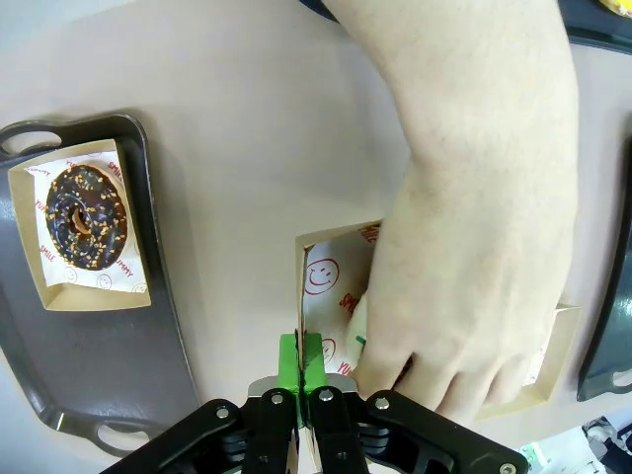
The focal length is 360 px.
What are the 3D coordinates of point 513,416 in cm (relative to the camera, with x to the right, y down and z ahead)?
(28.9, 24.4, 41.1)

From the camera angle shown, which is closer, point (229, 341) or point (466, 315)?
point (466, 315)

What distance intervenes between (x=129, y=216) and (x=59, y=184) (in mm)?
75

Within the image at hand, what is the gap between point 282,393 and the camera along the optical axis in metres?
0.102

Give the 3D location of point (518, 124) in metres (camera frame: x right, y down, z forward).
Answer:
(0.073, -0.042, 0.106)

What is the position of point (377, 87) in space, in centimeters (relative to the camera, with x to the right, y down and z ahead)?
(5.7, -13.0, 27.4)

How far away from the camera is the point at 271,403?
97 millimetres

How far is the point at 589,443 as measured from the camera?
0.529m

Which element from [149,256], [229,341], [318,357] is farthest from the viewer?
[229,341]

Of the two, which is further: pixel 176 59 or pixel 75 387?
pixel 75 387

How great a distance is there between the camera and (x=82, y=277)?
304mm

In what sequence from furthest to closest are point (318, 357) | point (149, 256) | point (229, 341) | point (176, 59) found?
point (229, 341), point (149, 256), point (176, 59), point (318, 357)

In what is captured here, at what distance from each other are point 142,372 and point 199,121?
0.897 ft

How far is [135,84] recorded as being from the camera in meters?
0.265

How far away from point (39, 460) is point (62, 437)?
0.173m

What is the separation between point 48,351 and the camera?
34.8 cm

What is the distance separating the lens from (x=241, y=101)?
0.275 meters

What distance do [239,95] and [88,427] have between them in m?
0.469

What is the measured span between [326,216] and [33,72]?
33.1 centimetres

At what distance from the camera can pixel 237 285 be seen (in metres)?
0.328

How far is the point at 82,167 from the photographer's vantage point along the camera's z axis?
0.255 metres

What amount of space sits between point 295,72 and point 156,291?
23.5 cm
